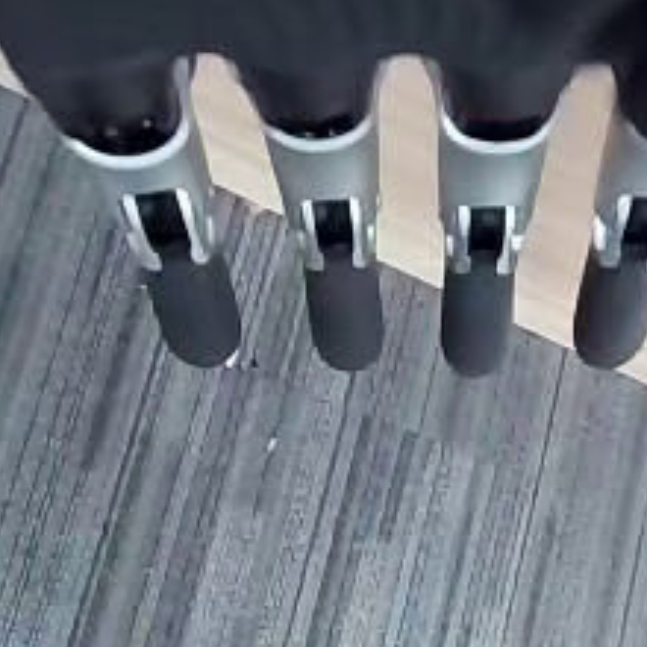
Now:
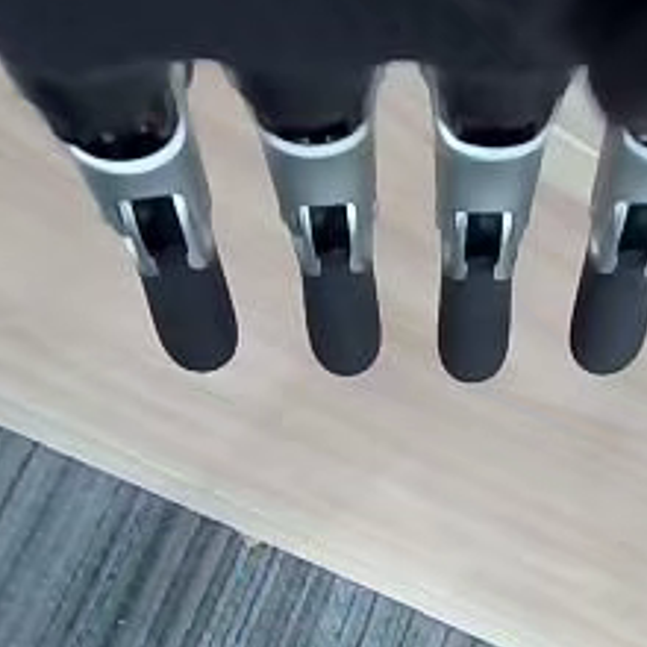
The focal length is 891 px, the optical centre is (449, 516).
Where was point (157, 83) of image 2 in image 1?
on the gripper
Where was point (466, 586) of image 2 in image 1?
hidden
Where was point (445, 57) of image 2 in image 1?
on the gripper
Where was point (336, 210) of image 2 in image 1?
on the gripper
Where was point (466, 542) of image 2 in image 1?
hidden
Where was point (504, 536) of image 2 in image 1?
hidden
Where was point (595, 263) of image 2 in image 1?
on the gripper
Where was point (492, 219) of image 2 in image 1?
on the gripper
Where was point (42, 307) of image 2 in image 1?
out of view
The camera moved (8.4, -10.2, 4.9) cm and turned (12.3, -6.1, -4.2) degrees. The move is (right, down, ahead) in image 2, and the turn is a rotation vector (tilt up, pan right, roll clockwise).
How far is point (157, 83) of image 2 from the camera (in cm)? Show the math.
Match in image 1: it moves with the camera, so can't triangulate
Depth ≈ 9.6 cm
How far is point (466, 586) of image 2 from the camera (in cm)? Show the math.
Match in image 1: hidden, so can't triangulate
Depth ≈ 62.5 cm
